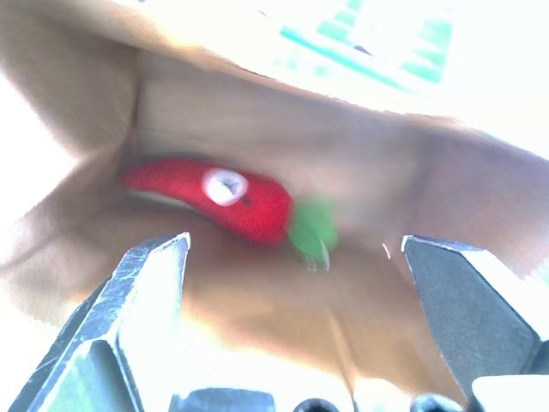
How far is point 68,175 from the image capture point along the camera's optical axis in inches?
6.13

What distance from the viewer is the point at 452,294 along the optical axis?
85mm

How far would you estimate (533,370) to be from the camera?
2.44 inches

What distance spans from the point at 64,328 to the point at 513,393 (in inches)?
3.05

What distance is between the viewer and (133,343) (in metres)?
0.066

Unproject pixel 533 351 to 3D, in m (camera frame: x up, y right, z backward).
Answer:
(-0.027, 0.048, -0.061)

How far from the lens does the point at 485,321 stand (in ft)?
0.241

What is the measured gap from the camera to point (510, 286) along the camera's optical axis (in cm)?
6.9

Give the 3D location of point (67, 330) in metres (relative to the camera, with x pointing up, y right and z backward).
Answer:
(-0.023, -0.038, -0.063)

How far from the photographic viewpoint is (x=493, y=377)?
7.2 centimetres

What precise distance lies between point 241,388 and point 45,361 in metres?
0.034

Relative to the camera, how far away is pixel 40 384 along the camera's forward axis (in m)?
0.053

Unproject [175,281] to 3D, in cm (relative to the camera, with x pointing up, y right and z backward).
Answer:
(-2.1, -2.6, -9.3)

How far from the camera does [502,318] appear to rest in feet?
0.223
